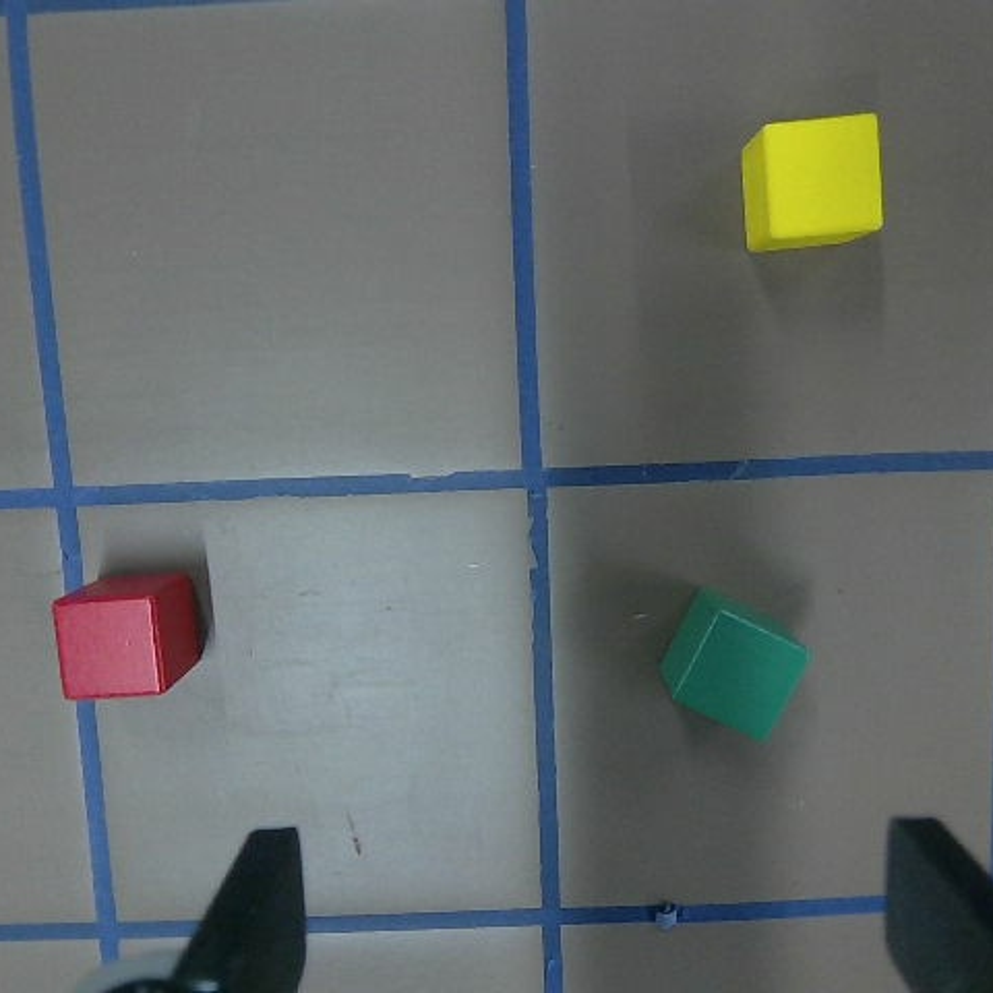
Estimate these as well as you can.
(1) The red block — how far ahead of the fingertips along the approach axis?
Solution: The along-axis distance from the fingertips to the red block works out to 10.9 inches.
(2) Which direction, left or right, aligns the end effector with the red block?
Solution: To center on the red block, the arm must translate left.
